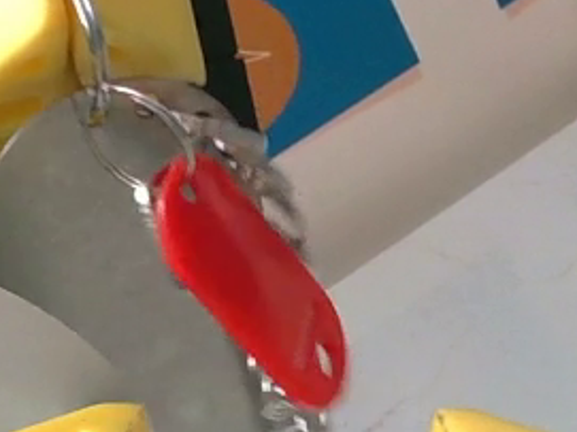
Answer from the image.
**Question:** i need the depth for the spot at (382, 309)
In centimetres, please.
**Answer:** 79.3 cm

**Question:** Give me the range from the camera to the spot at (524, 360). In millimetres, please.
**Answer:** 660 mm

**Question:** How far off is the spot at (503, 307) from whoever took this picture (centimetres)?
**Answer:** 71.7 cm

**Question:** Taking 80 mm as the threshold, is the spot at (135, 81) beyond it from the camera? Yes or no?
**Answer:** yes

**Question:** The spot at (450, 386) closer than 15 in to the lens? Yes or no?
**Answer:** no

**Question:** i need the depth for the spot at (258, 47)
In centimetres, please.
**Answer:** 81.2 cm

